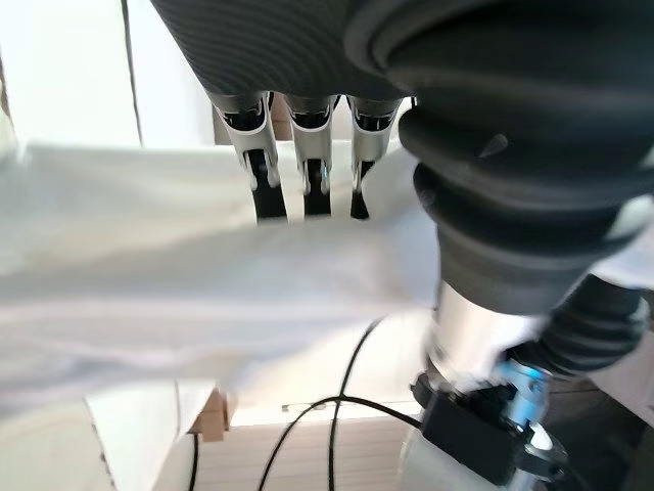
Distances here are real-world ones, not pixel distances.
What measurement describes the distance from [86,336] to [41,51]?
68.1cm

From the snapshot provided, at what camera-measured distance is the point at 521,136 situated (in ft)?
0.159

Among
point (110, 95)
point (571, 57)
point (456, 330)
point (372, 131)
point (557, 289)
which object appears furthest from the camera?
point (110, 95)

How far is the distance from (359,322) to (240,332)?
5.0cm

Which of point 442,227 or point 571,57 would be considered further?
point 442,227

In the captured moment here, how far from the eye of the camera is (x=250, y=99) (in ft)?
0.327

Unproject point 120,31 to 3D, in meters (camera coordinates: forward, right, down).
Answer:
(0.734, -0.499, -0.540)

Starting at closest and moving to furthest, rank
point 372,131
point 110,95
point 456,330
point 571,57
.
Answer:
1. point 571,57
2. point 456,330
3. point 372,131
4. point 110,95

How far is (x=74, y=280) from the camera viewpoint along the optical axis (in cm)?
12.4

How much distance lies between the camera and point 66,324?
0.395ft

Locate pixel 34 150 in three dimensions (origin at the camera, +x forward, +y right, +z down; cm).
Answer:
(12.5, -11.9, -4.4)

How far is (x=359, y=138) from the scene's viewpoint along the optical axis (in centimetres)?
13.0

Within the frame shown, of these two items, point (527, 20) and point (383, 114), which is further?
point (383, 114)

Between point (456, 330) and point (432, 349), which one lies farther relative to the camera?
point (432, 349)

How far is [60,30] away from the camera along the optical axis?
22.15 inches

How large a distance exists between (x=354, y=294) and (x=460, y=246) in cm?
6.6

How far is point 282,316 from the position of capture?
0.431ft

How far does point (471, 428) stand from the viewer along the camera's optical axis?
0.157 meters

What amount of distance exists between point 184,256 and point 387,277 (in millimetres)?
77

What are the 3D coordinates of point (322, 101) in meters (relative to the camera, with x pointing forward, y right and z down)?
(0.104, -0.004, -0.053)

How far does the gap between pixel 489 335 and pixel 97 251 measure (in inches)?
7.08

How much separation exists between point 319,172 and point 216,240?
60 mm

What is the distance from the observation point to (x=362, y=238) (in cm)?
12.1
